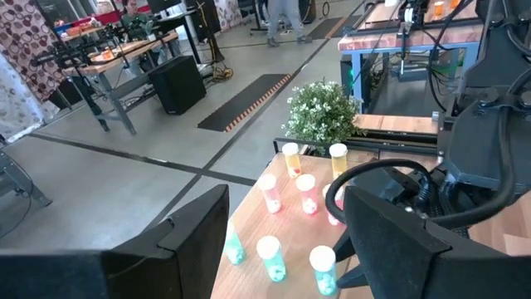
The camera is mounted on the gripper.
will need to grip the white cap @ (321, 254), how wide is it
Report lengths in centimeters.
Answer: 2.7
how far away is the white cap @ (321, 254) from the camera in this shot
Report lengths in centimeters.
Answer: 27.8
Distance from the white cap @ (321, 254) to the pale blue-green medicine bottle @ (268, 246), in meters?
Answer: 0.066
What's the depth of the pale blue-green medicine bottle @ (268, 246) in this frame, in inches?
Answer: 12.4
